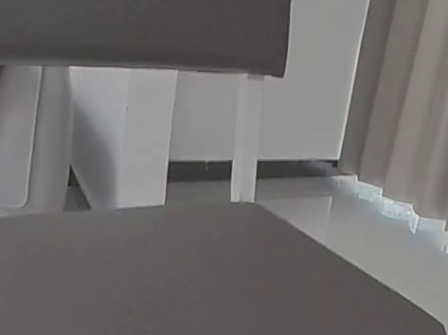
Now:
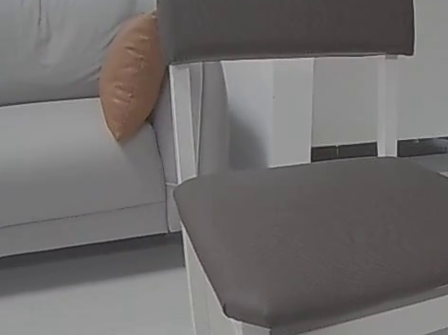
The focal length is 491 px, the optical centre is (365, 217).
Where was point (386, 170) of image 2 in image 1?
[235, 224]
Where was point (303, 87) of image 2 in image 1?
[161, 92]
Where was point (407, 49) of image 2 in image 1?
[277, 69]
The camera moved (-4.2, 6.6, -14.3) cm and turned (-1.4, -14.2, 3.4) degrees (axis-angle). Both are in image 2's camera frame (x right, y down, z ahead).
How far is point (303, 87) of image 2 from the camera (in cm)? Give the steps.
Same point in image 1: (161, 92)
Lens distortion: too large to triangulate
Depth ≈ 129.1 cm
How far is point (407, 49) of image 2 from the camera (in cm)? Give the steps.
Same point in image 1: (277, 69)
Lens distortion: too large to triangulate
Depth ≈ 76.5 cm
